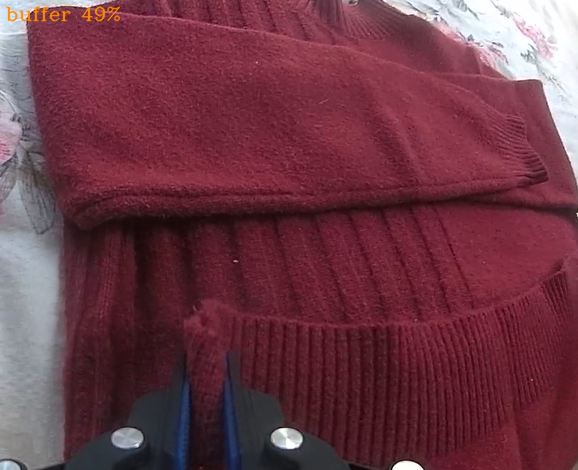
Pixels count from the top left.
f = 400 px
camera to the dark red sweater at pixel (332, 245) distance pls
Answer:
7.9 inches
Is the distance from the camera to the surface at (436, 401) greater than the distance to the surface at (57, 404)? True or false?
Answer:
true
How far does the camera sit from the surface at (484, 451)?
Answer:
6.8 inches
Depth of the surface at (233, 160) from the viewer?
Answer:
7.7 inches
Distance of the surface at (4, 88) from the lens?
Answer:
6.8 inches
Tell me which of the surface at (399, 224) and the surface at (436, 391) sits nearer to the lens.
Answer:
the surface at (436, 391)
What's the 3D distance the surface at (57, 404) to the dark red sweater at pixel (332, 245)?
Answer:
5.8 inches
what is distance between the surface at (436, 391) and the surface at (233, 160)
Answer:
6.0 inches
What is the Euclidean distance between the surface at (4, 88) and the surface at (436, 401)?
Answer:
11.4 inches
